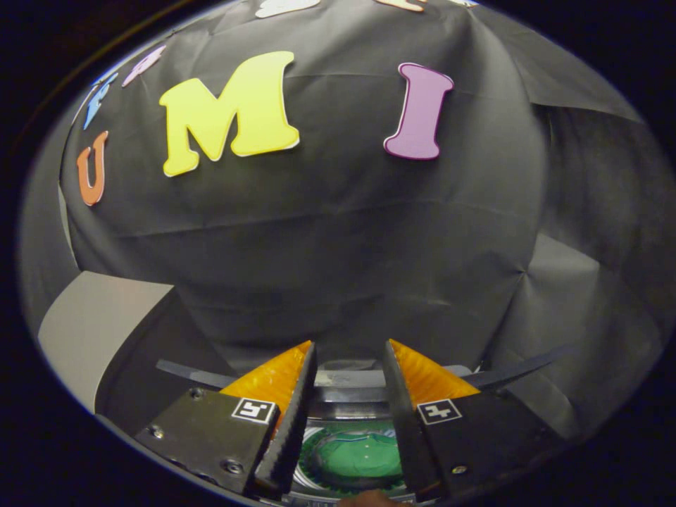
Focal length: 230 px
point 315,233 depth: 22.6 inches
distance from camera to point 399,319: 29.8 inches
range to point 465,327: 24.6 inches
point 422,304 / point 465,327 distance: 7.0 inches
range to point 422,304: 27.9 inches
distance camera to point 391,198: 20.9 inches
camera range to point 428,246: 23.9 inches
